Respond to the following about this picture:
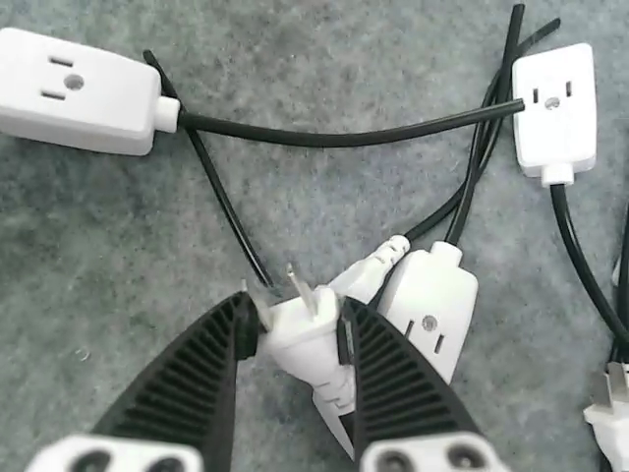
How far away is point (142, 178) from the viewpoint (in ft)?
0.526

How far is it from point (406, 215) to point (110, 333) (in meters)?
0.117

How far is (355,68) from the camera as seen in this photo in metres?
0.186

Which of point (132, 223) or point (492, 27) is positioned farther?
point (492, 27)

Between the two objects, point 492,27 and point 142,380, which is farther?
point 492,27

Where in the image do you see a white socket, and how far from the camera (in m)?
(428, 307), 0.156 m

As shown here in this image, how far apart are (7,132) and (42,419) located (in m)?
0.093

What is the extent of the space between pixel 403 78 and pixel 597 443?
0.172 m

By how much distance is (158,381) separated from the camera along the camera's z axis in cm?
8.8

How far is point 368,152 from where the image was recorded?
18.1cm

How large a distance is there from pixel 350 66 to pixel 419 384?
5.46 inches

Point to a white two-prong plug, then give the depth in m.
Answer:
(303, 344), 0.123 m

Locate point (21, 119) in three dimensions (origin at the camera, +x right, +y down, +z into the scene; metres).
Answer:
(-0.094, -0.036, 0.137)

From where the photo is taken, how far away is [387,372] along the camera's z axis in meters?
0.096

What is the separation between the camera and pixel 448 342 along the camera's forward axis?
0.506 ft

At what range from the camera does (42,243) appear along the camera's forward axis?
0.150 meters

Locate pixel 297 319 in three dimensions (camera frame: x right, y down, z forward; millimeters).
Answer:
(-8, 23, 125)

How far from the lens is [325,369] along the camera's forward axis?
5.07 inches

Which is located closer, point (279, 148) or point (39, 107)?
point (39, 107)
